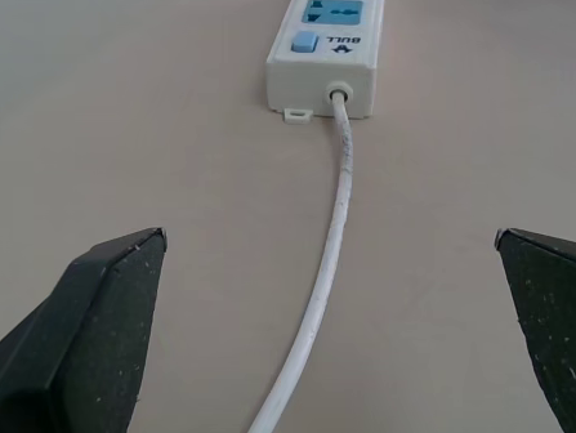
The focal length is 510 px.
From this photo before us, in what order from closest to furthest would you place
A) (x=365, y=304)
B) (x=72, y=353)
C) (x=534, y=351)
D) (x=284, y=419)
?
(x=72, y=353) < (x=534, y=351) < (x=284, y=419) < (x=365, y=304)

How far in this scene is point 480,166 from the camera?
23.4 cm

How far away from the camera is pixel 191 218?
212 millimetres

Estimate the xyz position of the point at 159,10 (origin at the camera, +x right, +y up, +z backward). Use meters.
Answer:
(-0.089, 0.142, -0.346)

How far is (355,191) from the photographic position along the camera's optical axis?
22.4 centimetres

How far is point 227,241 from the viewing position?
0.664 ft

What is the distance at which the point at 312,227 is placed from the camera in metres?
0.21

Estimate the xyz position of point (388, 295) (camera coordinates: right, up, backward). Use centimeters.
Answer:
(3.5, -2.8, -18.1)

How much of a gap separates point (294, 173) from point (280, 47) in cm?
7.1

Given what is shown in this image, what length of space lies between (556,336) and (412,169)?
158mm

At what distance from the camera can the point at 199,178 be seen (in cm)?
23.0

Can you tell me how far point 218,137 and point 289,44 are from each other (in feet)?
0.20

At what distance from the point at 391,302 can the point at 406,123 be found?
0.374ft

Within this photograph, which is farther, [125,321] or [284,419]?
[284,419]

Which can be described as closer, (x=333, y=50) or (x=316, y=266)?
(x=316, y=266)

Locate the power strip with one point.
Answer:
[330,34]

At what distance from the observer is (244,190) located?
0.22 meters

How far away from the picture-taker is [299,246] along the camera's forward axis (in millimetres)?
199
